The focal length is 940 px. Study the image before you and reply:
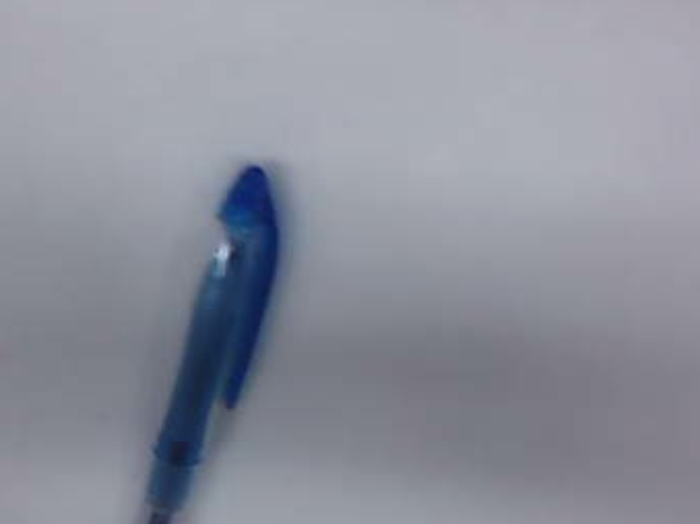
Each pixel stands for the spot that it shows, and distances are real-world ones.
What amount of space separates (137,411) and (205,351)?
0.023 m

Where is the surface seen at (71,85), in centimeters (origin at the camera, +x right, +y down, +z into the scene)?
(-6.0, -3.8, 20.1)

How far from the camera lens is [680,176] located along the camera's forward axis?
0.200m

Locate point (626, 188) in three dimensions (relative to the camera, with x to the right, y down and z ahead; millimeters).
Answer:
(58, -15, 201)

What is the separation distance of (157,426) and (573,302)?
97 millimetres

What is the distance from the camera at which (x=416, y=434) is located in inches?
8.37

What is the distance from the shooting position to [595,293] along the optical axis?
20.6cm

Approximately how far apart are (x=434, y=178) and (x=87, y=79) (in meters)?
0.078

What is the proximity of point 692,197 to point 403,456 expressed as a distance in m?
0.084

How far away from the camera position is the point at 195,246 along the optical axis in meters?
0.206

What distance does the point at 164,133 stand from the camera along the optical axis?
0.663 feet

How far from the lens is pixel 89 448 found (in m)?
0.216

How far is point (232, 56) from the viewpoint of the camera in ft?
0.651

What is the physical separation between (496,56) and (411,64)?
0.017 meters

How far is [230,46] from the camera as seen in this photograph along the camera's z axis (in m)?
0.198

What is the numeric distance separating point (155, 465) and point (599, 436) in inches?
3.98

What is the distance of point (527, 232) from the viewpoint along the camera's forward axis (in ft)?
0.667

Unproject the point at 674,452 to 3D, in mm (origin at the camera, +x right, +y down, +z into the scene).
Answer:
(72, 42, 212)
